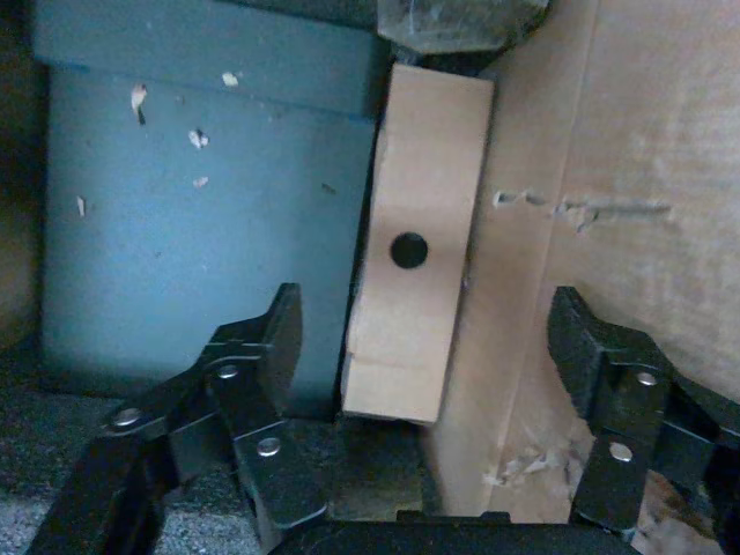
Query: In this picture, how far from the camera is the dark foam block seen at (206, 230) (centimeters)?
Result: 28.4 centimeters
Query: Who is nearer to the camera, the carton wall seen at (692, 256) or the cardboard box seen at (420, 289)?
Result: the carton wall
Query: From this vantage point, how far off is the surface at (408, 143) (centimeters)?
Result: 23.2 centimeters
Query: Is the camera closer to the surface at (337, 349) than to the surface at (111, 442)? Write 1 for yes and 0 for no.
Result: 0
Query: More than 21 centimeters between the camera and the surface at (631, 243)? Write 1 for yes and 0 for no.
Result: 0
